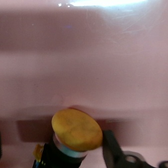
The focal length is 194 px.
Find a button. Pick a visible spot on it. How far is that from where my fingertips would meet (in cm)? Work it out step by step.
Where the fingertips would meet: at (52, 141), depth ≈ 16.4 cm
Button: at (76, 130), depth ≈ 14.3 cm
Ahead = object depth - fingertip depth = 14.3 - 16.4 = -2.1 cm
Right of the fingertips ≈ 1.9 cm
Down from the fingertips ≈ -1.6 cm
Distance = sqrt(ahead^2 + right^2 + down^2) = sqrt((-2.1)^2 + 1.9^2 + (-1.6)^2) = 3.3 cm
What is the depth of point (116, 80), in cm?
14.4
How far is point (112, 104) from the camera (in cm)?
15.0
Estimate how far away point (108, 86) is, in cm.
14.6
